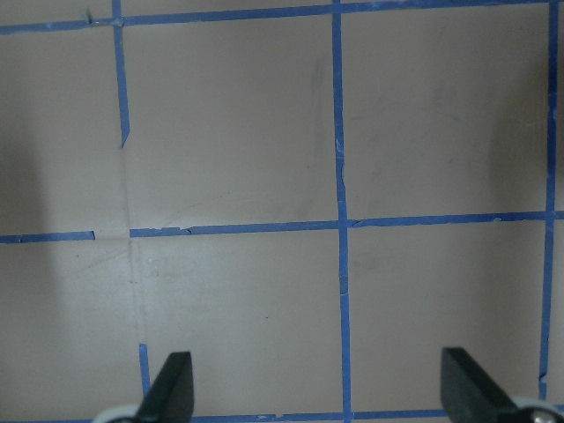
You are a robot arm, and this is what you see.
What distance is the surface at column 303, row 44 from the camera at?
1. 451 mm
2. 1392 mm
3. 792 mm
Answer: 1. 451 mm
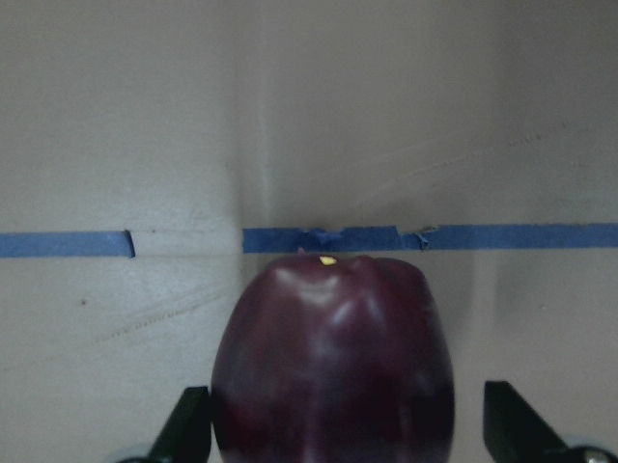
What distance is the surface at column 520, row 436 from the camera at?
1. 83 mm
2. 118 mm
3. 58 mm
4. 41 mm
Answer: 2. 118 mm
